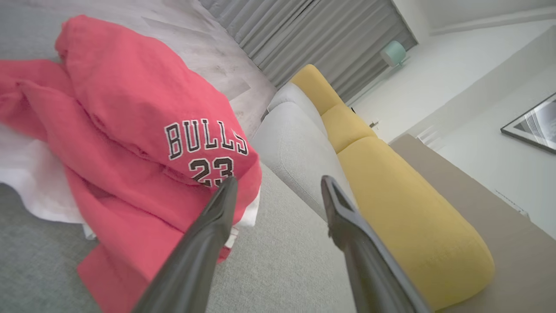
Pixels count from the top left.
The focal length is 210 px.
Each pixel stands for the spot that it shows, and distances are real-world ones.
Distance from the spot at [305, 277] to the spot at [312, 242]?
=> approx. 3 inches
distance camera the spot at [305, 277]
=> approx. 11 inches
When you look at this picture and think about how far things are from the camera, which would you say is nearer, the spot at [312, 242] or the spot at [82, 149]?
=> the spot at [82, 149]
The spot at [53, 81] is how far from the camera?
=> approx. 6 inches
